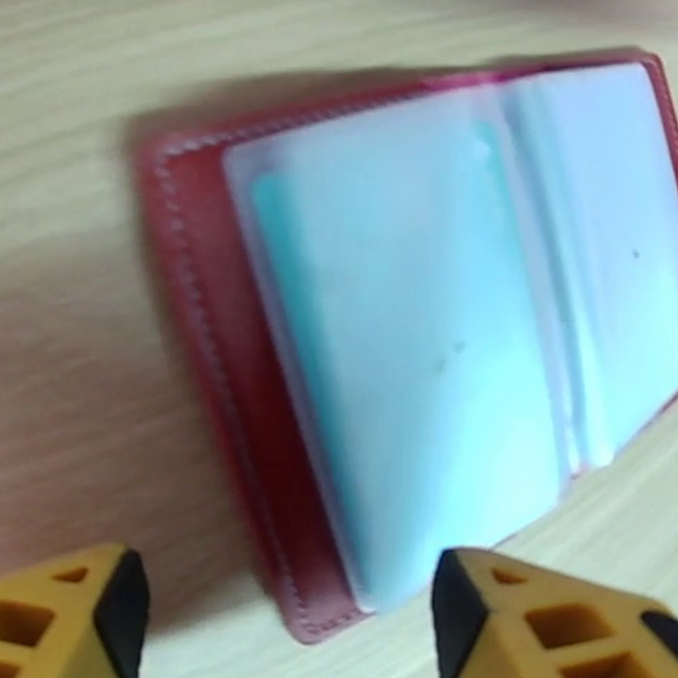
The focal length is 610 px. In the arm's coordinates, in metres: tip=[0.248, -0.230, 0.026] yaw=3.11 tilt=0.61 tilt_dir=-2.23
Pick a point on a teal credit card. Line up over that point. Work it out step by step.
Teal credit card: pixel (335, 303)
Where the gripper would land: (257, 537)
Error right in the picture ≈ 0.012 m
Error up in the picture ≈ 0.043 m
Picture right, in the arm's axes = (cos(yaw), sin(yaw)) = (cos(3.11), sin(3.11)) = (-1.000, 0.032)
Picture up, in the arm's axes = (-sin(yaw), cos(yaw)) = (-0.032, -1.000)
Move = error right × picture right + error up × picture up = 0.012 × (-1.000, 0.032) + 0.043 × (-0.032, -1.000) = (-0.013, -0.043) m
Goal = tip + move = (0.248, -0.230) + (-0.013, -0.043) = (0.235, -0.273) m
Distance to move = √((-0.013)² + (-0.043)²) = 0.045 m
Lined up to begin with (within 0.02 m)? 0.045 ≥ 0.02, so no
